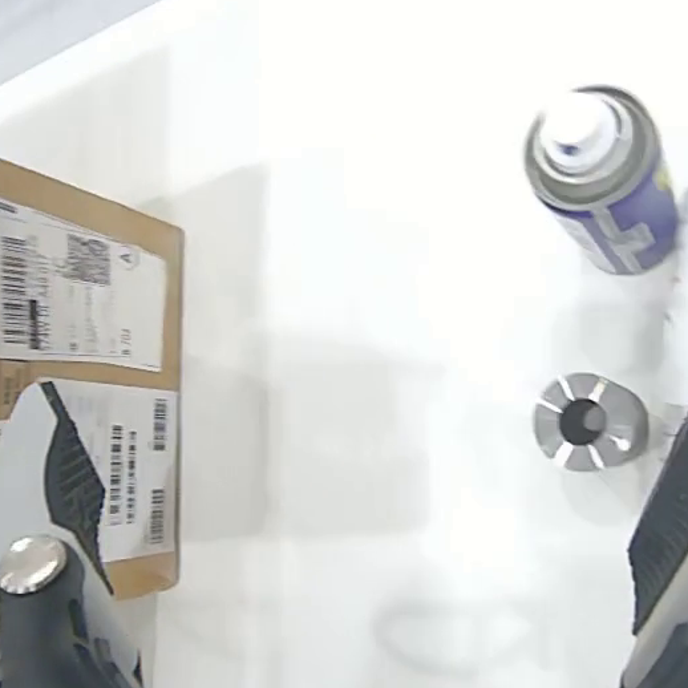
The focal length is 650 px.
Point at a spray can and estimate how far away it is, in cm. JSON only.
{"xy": [607, 185], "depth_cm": 20.5}
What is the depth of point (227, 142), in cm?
42.7
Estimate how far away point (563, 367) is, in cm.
29.8
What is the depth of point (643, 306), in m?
0.286
